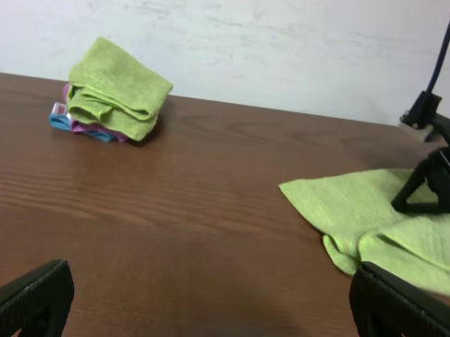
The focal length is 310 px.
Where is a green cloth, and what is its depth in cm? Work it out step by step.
Location: (118, 93)
Endpoints: (70, 69), (158, 112)
Span in pixels = sqrt((158 - 70)^2 + (112 - 69)^2) = 98 px
Real span: about 13.1 cm
Depth = focal length * real span / span in pixels = 310 * 13.1 / 98 = 41.4 cm
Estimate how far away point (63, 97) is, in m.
0.536
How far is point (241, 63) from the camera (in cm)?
58.8
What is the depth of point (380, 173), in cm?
45.3
